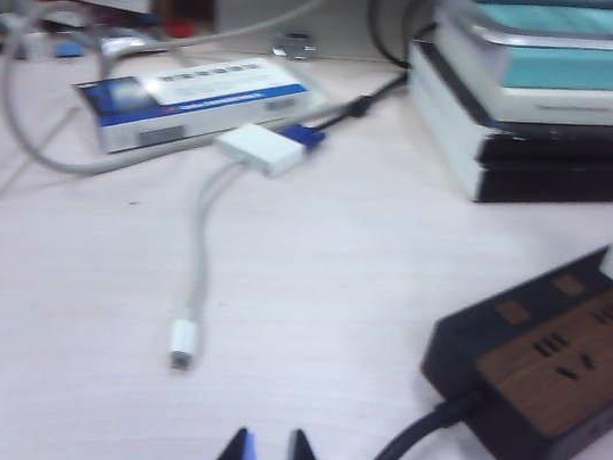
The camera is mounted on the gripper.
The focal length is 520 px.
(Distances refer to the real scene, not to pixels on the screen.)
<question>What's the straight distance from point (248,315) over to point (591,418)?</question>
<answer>approx. 6.6 in</answer>
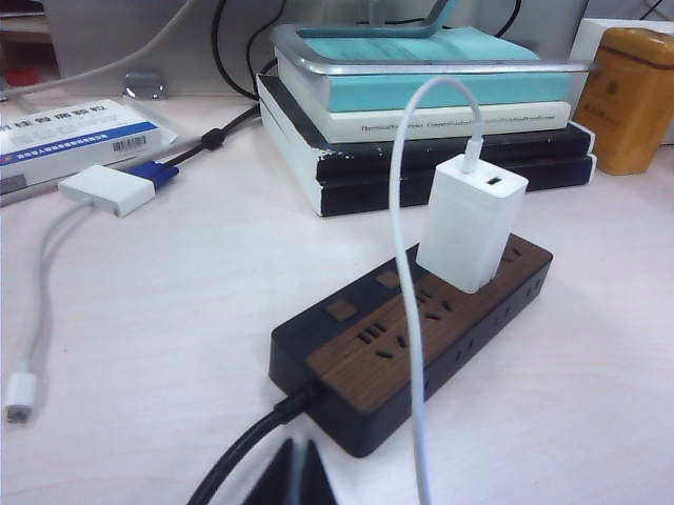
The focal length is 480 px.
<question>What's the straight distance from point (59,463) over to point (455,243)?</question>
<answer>approx. 8.7 in</answer>
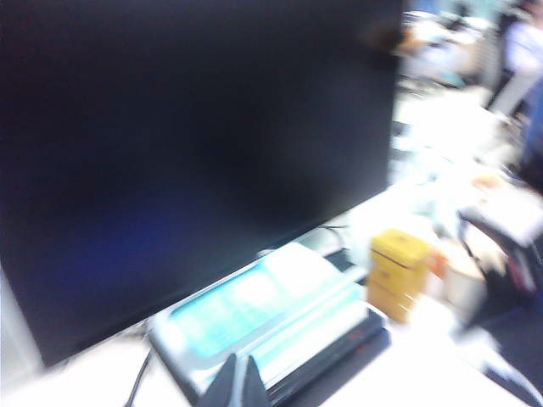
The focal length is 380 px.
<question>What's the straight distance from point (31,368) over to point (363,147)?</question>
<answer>approx. 23.1 in</answer>
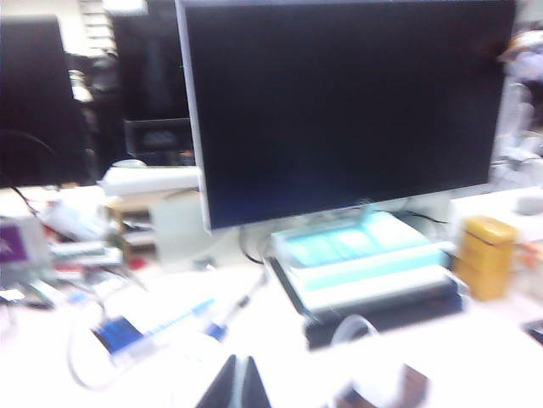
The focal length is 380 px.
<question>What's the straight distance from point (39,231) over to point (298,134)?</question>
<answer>approx. 21.8 in</answer>
